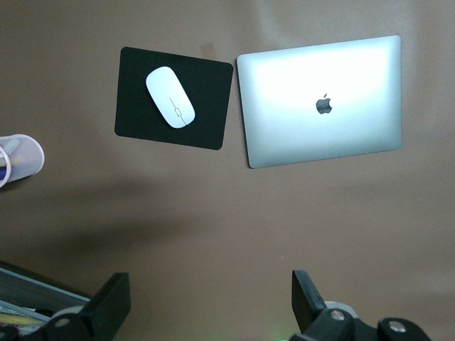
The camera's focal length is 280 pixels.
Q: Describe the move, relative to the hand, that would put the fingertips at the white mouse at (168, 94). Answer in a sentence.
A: Go 0.100 m to the left, 0.174 m up and 0.341 m forward.
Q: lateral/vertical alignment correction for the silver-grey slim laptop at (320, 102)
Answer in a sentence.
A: Correction is 0.179 m to the right and 0.163 m up.
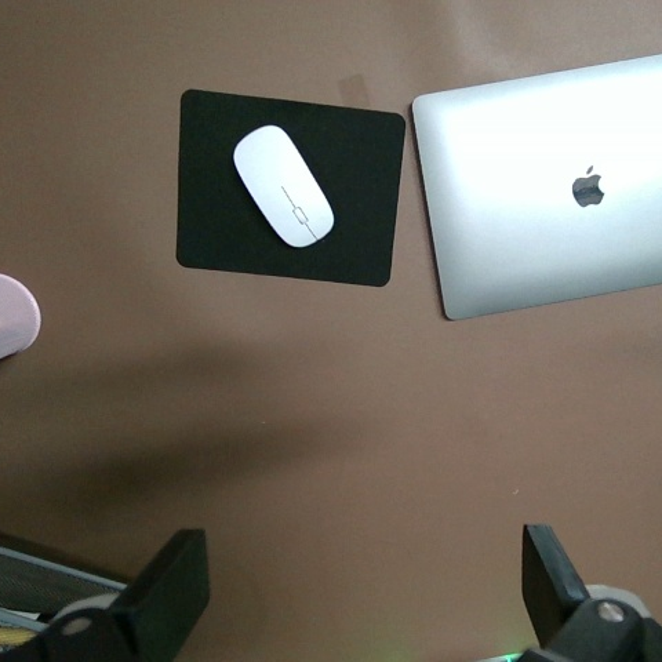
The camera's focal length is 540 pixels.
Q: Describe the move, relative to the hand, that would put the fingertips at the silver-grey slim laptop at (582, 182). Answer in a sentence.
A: Go 0.181 m to the right, 0.177 m up and 0.356 m forward.
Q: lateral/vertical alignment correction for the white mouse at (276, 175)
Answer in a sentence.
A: Correction is 0.102 m to the left and 0.178 m up.
